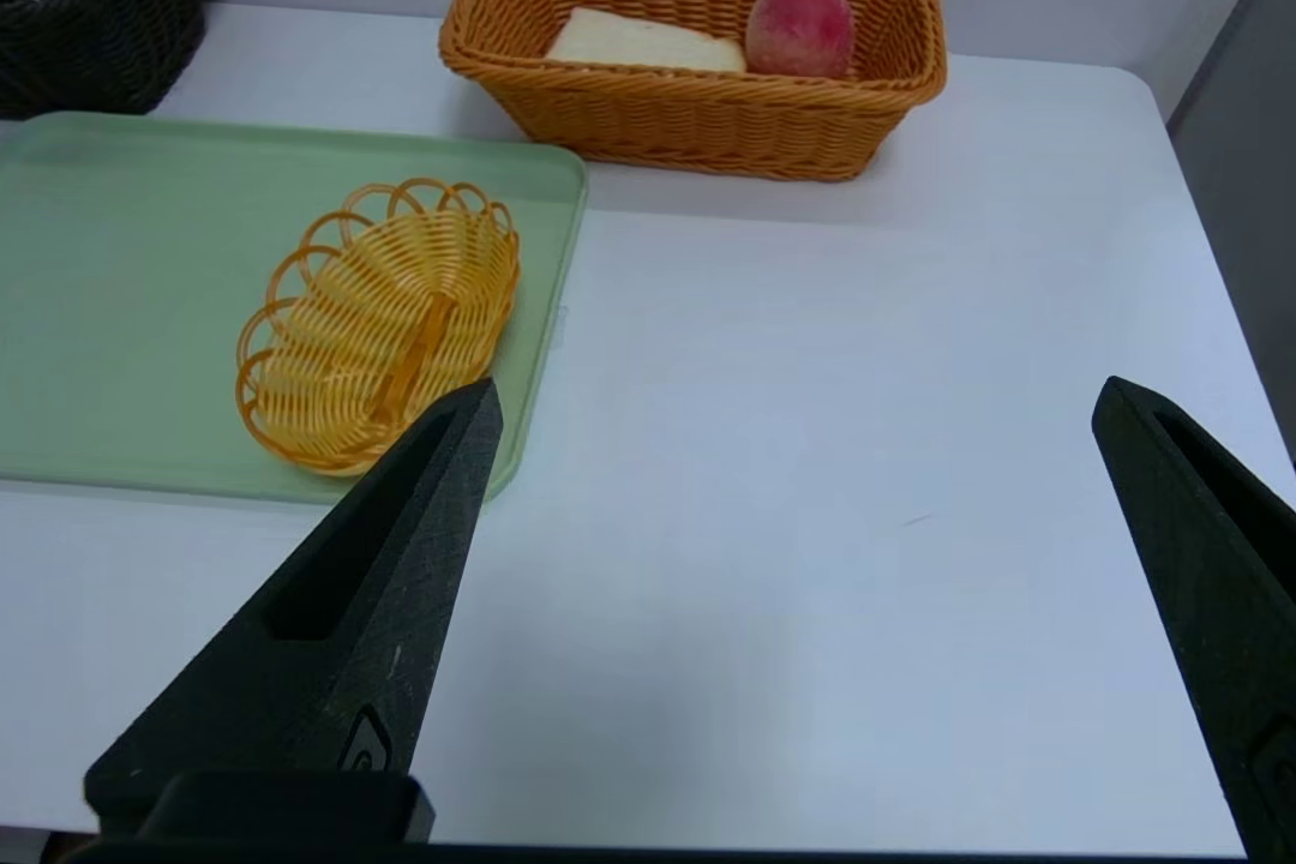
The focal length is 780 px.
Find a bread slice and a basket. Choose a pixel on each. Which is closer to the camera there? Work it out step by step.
Bread slice: at (601, 37), depth ≈ 53.0 cm
Basket: at (783, 127), depth ≈ 46.1 cm
Compare the depths: 46.1 < 53.0
Closer to the camera: basket
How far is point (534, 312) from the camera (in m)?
0.44
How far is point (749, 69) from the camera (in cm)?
53.0
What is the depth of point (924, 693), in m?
0.34
